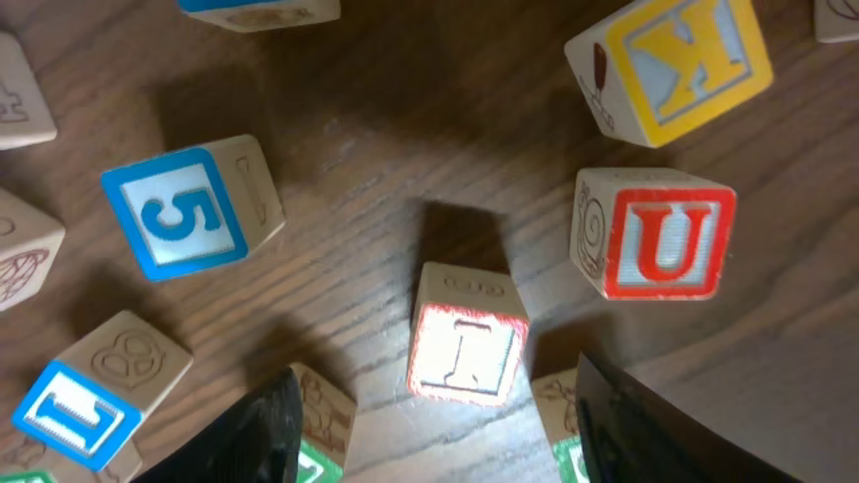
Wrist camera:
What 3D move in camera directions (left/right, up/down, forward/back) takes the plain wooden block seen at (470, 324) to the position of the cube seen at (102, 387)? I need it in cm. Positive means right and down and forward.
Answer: (-10.6, +2.0, +0.9)
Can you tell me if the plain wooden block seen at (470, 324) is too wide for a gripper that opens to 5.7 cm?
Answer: No.
